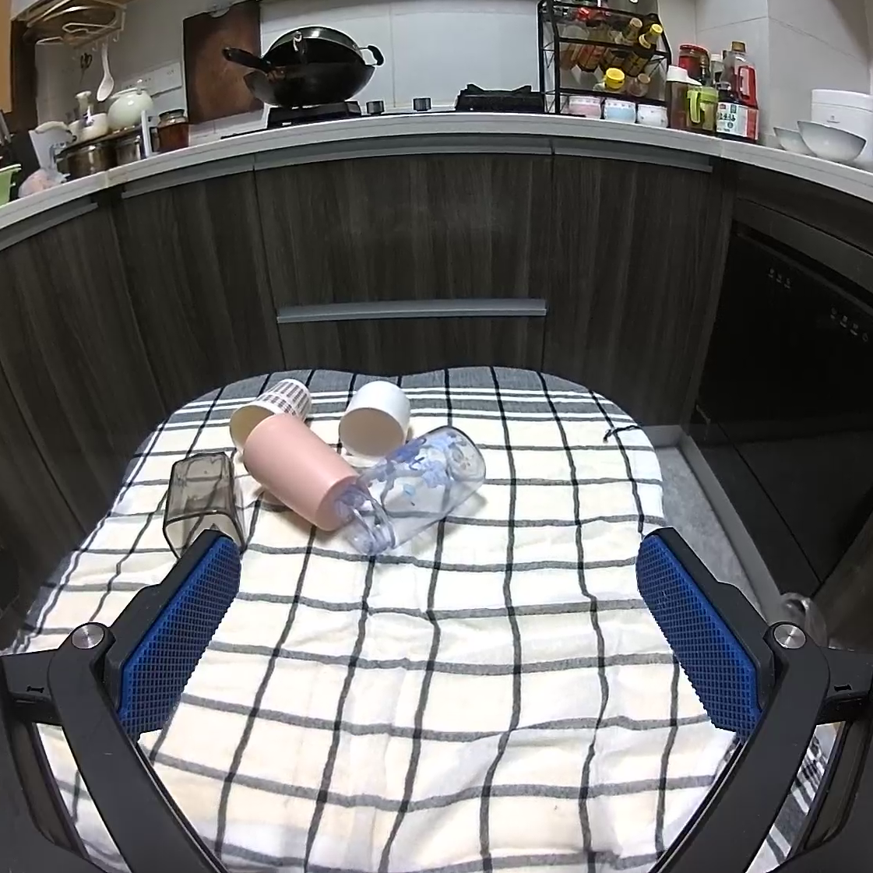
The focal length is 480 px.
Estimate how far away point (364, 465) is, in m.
0.478
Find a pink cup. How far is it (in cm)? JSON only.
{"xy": [290, 460], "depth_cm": 40.4}
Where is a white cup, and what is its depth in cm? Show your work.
Position in the image: (376, 418)
Edges: (366, 455), (385, 380)
Span in the image = sqrt((385 - 366)^2 + (455 - 380)^2) = 77 px
Physical span ≈ 7.9 cm
Distance from the camera = focal length * physical span / span in the image = 480 * 7.9 / 77 = 49.2 cm
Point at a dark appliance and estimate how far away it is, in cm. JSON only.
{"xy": [826, 348], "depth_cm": 58.3}
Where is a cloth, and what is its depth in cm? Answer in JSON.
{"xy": [467, 699], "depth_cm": 27.2}
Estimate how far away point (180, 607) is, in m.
0.077
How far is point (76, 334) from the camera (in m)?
0.791
